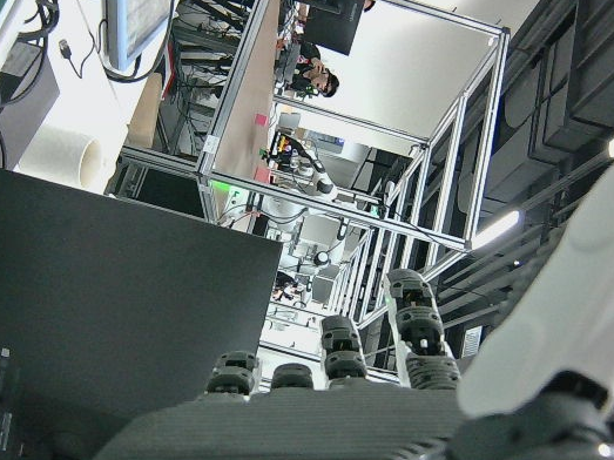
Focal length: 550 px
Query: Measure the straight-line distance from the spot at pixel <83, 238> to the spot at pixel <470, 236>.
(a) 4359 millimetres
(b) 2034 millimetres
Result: (b) 2034 millimetres
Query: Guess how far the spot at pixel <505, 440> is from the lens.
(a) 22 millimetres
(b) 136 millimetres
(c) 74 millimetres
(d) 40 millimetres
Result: (c) 74 millimetres
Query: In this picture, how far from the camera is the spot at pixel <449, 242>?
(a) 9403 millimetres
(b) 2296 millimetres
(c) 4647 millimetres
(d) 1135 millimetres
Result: (b) 2296 millimetres
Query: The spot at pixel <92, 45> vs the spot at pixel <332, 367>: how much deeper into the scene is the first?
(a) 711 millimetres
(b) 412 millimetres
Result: (a) 711 millimetres
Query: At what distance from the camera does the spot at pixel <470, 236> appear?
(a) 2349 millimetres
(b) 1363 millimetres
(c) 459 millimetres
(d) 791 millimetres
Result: (a) 2349 millimetres
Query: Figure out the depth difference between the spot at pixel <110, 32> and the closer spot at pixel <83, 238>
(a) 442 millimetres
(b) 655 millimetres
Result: (a) 442 millimetres
